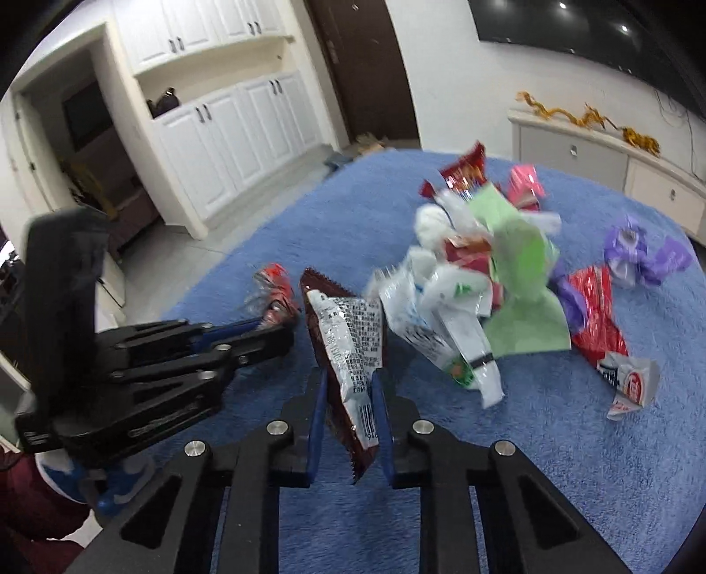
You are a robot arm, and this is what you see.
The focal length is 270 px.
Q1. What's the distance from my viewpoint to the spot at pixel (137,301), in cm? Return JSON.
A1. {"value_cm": 142.4}

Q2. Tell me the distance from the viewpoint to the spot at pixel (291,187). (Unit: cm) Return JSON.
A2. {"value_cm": 188.5}

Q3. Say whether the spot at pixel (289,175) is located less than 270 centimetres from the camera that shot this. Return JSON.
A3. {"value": true}

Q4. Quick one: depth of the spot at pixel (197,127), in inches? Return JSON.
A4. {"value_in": 51.3}

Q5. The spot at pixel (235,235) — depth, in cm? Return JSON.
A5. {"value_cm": 156.6}

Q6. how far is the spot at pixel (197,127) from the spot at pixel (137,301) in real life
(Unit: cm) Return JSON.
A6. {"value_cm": 123.2}

